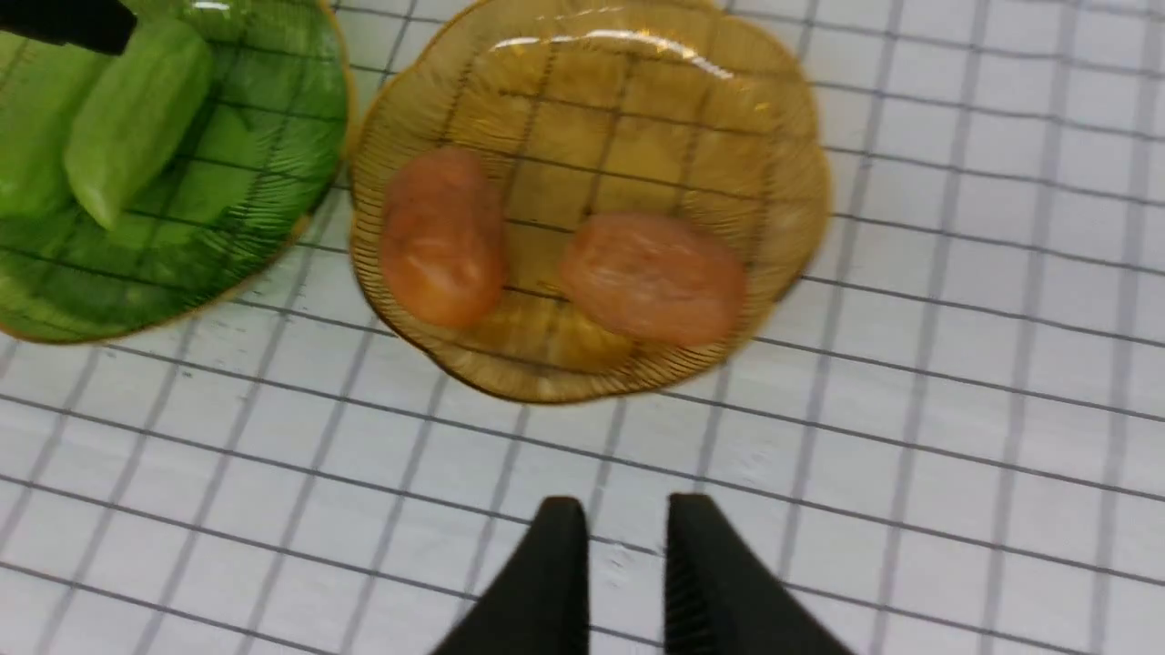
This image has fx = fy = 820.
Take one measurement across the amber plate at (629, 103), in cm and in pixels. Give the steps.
Physical size ≈ 25.0 cm
Edges: (354, 201), (829, 201)
Size in pixels = 829 - 354 = 475 px
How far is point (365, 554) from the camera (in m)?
0.409
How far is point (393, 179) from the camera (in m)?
0.415
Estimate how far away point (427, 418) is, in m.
0.431
